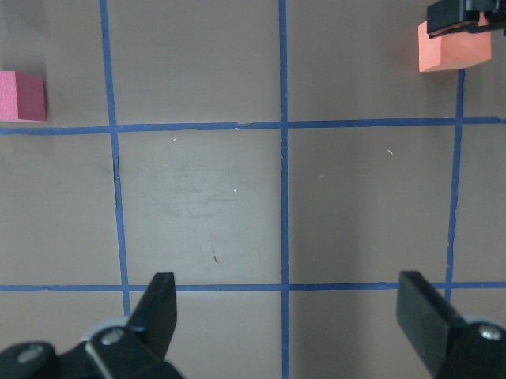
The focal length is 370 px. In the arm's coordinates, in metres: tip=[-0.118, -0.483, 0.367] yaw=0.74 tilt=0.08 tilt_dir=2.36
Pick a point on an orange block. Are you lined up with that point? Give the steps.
Orange block: at (457, 50)
Spot straight below the gripper: (274, 182)
Error right in the picture ≈ 0.216 m
Error up in the picture ≈ 0.161 m
Picture right, in the arm's axes = (cos(yaw), sin(yaw)) = (cos(0.74), sin(0.74)) = (0.738, 0.674)
Picture up, in the arm's axes = (-sin(yaw), cos(yaw)) = (-0.674, 0.738)
Move = error right * picture right + error up * picture up = 0.216 * (0.738, 0.674) + 0.161 * (-0.674, 0.738) = (0.051, 0.264) m
Goal = tip + move = (-0.118, -0.483) + (0.051, 0.264) = (-0.067, -0.219) m
Distance to move = sqrt(0.051^2 + 0.264^2) = 0.269 m
Lined up (within 0.02 m)? 0.269 >= 0.02, so no
